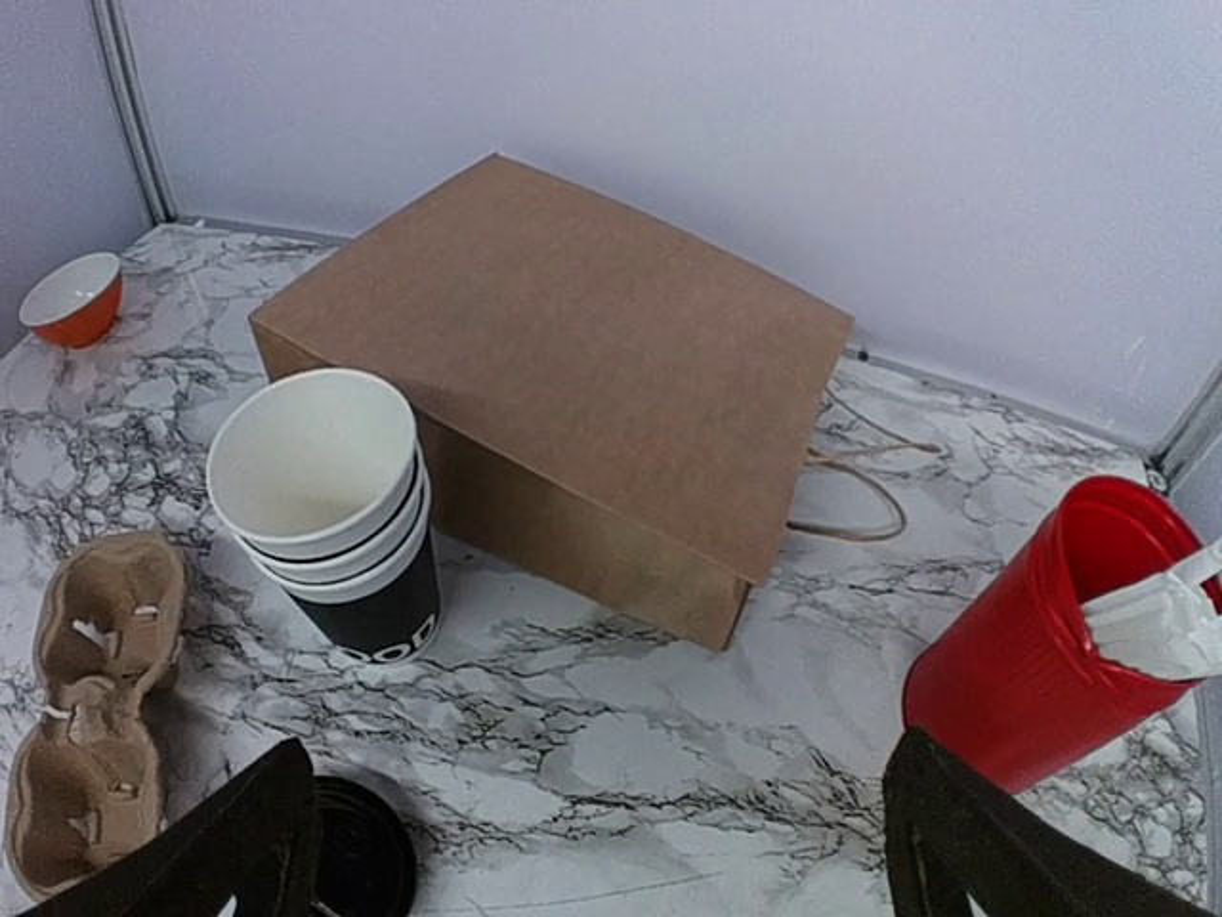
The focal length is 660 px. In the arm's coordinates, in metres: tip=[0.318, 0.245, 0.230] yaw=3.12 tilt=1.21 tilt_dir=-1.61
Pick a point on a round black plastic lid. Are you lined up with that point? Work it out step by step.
Round black plastic lid: pixel (367, 858)
Going straight down, the gripper lands at: (584, 897)
Error right in the image ≈ -0.100 m
Error up in the image ≈ 0.011 m
Image right, in the arm's axes = (cos(yaw), sin(yaw)) = (cos(3.12), sin(3.12)) = (-1.000, 0.022)
Image up, in the arm's axes = (-sin(yaw), cos(yaw)) = (-0.022, -1.000)
Move = error right × image right + error up × image up = -0.100 × (-1.000, 0.022) + 0.011 × (-0.022, -1.000) = (0.100, -0.013) m
Target = tip + move = (0.318, 0.245) + (0.100, -0.013) = (0.418, 0.232) m
Distance to move = √(0.100² + (-0.013)²) = 0.101 m
Lined up (within 0.02 m)? 0.101 ≥ 0.02, so no
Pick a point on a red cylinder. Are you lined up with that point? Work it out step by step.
Red cylinder: pixel (1016, 688)
Going straight down, the gripper lands at: (584, 897)
Error right in the image ≈ 0.181 m
Error up in the image ≈ 0.054 m
Image right, in the arm's axes = (cos(yaw), sin(yaw)) = (cos(3.12), sin(3.12)) = (-1.000, 0.022)
Image up, in the arm's axes = (-sin(yaw), cos(yaw)) = (-0.022, -1.000)
Move = error right × image right + error up × image up = 0.181 × (-1.000, 0.022) + 0.054 × (-0.022, -1.000) = (-0.182, -0.050) m
Target = tip + move = (0.318, 0.245) + (-0.182, -0.050) = (0.136, 0.195) m
Distance to move = √((-0.182)² + (-0.050)²) = 0.189 m
Lined up (within 0.02 m)? 0.189 ≥ 0.02, so no
